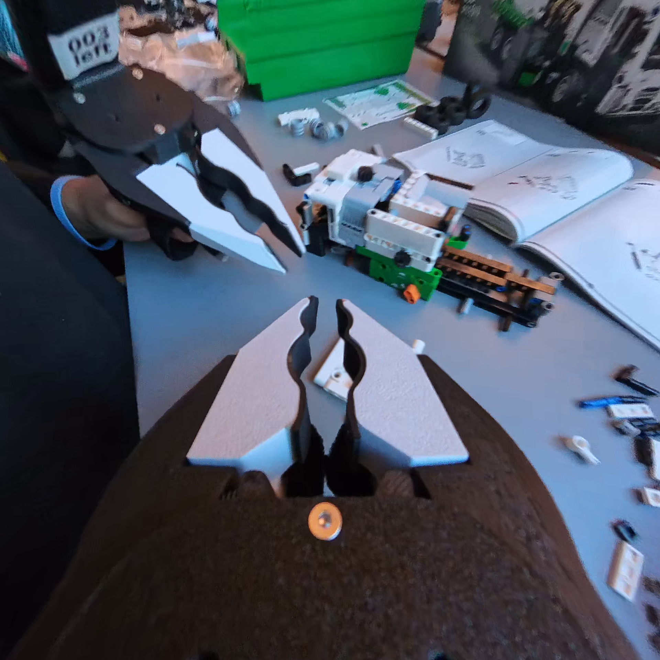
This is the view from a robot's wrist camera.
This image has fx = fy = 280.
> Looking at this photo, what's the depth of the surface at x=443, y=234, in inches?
7.2 inches.
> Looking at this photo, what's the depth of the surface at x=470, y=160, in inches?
13.2 inches.
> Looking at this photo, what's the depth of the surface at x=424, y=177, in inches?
8.6 inches.
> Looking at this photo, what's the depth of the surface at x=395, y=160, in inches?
13.3 inches.
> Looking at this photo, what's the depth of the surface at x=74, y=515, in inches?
6.1 inches.
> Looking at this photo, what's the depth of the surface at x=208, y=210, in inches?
6.9 inches.
